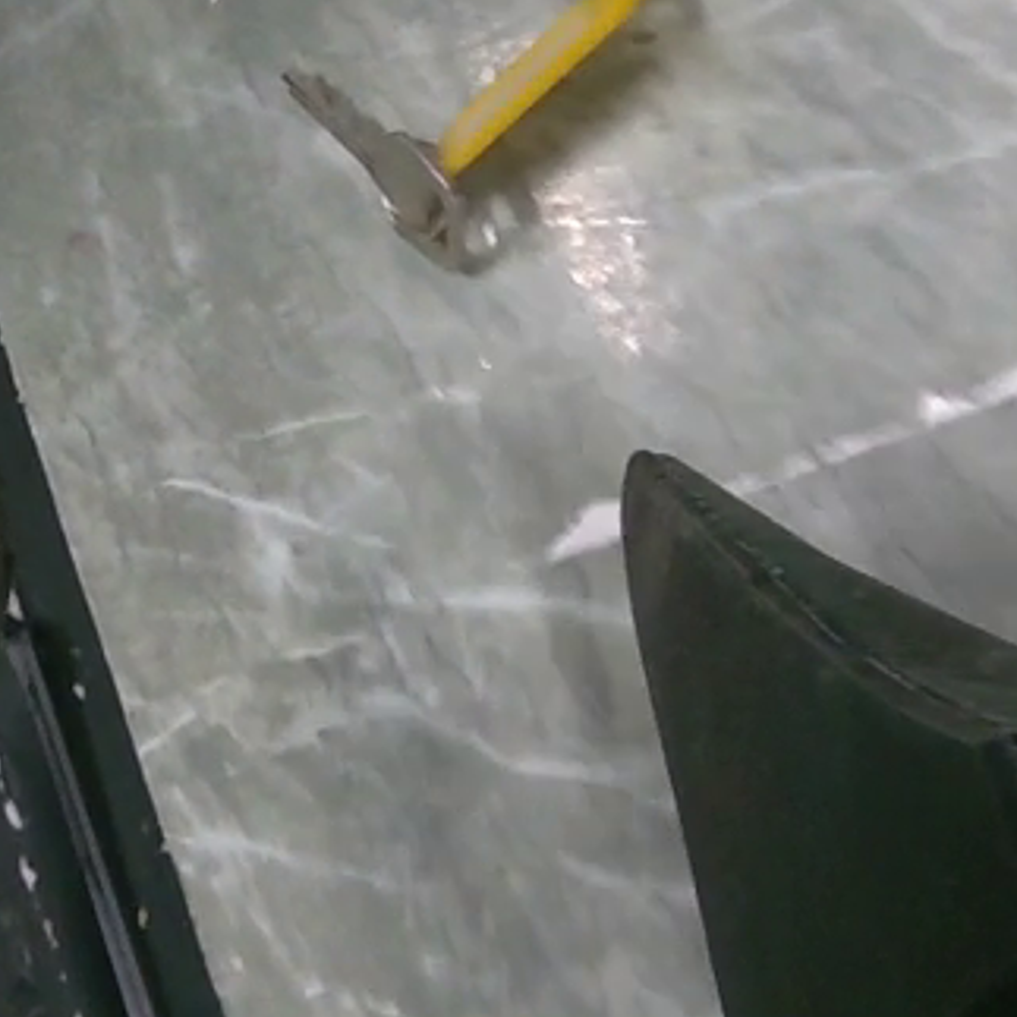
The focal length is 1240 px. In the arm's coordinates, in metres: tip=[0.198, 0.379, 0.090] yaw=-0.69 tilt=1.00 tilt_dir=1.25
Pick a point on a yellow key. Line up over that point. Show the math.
Yellow key: pixel (593, 20)
Spot straight below the gripper: (540, 445)
Offset right in the image ~ 0.016 m
Offset up in the image ~ 0.067 m
Image right, in the arm's axes = (cos(yaw), sin(yaw)) = (cos(-0.69), sin(-0.69)) = (0.771, -0.637)
Image up, in the arm's axes = (-sin(yaw), cos(yaw)) = (0.637, 0.771)
Move = offset right * image right + offset up * image up = 0.016 * (0.771, -0.637) + 0.067 * (0.637, 0.771) = (0.055, 0.041) m
Goal = tip + move = (0.198, 0.379) + (0.055, 0.041) = (0.253, 0.420) m
Length of the move = sqrt(0.055**2 + 0.041**2) = 0.069 m
Already lined up (within 0.02 m)? 0.069 >= 0.02, so no
